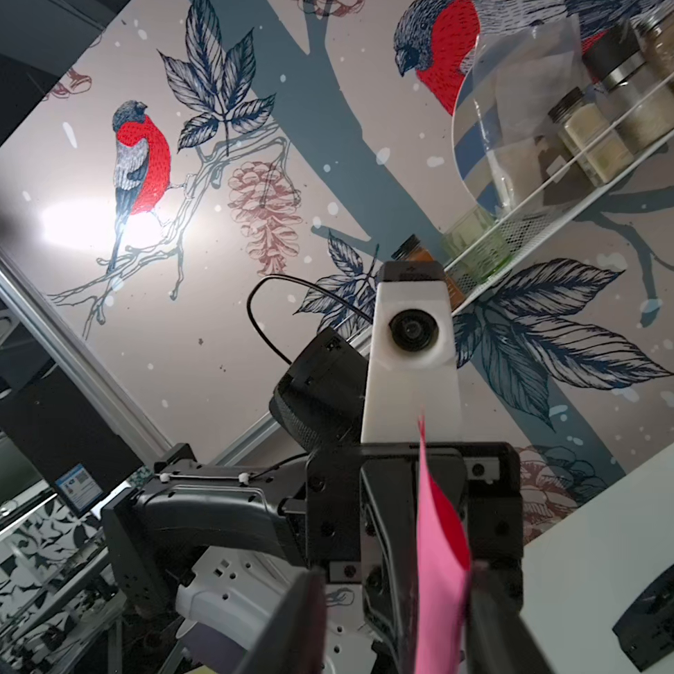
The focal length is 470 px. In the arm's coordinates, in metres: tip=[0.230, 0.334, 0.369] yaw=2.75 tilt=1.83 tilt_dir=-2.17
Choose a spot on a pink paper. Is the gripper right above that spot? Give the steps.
Pink paper: pixel (439, 532)
Spot straight below the gripper: below the picture
Error right in the picture ≈ 0.013 m
Error up in the picture ≈ 0.008 m
Picture right, in the arm's axes = (cos(yaw), sin(yaw)) = (cos(2.75), sin(2.75)) = (-0.924, 0.382)
Picture up, in the arm's axes = (-sin(yaw), cos(yaw)) = (-0.382, -0.924)
Move = error right × picture right + error up × picture up = 0.013 × (-0.924, 0.382) + 0.008 × (-0.382, -0.924) = (-0.015, -0.002) m
New position = tip + move = (0.230, 0.334) + (-0.015, -0.002) = (0.215, 0.332) m
Length of the move = √((-0.015)² + (-0.002)²) = 0.015 m
Lined up (within 0.02 m)? 0.015 < 0.02, so yes
